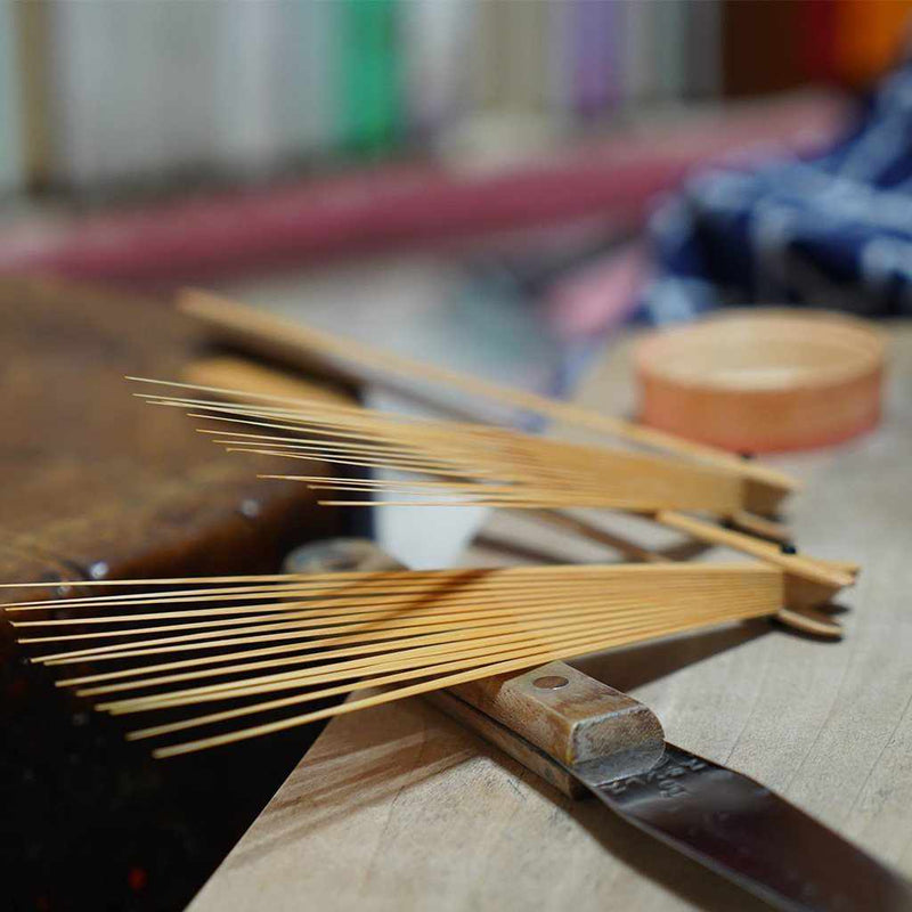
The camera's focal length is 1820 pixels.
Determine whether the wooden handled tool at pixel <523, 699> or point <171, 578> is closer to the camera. The wooden handled tool at pixel <523, 699>.
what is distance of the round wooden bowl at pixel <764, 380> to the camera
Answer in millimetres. 732 mm.
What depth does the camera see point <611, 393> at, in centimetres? 78.0 cm.
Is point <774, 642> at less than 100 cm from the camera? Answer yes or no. Yes.
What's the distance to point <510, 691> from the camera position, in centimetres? 47.1 cm.
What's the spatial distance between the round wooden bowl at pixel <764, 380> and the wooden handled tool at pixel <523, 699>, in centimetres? 30.1 cm.
